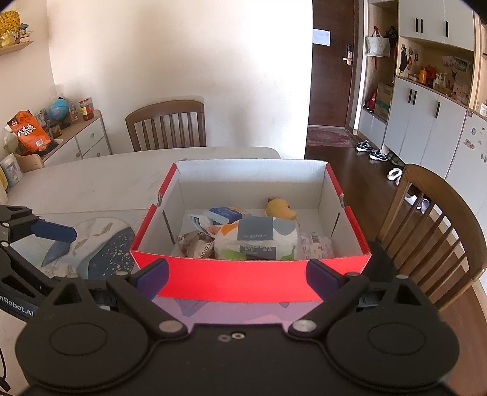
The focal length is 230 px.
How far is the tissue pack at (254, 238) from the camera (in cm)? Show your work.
Physical size ≈ 10.5 cm
Opposite edges: (215, 238), (297, 238)
Apparent size = 297 - 215 = 82 px
Depth = focal length × physical size / apparent size = 230 × 10.5 / 82 = 29.5 cm
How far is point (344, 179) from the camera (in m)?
1.871
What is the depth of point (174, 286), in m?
0.279
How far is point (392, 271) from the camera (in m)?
0.631
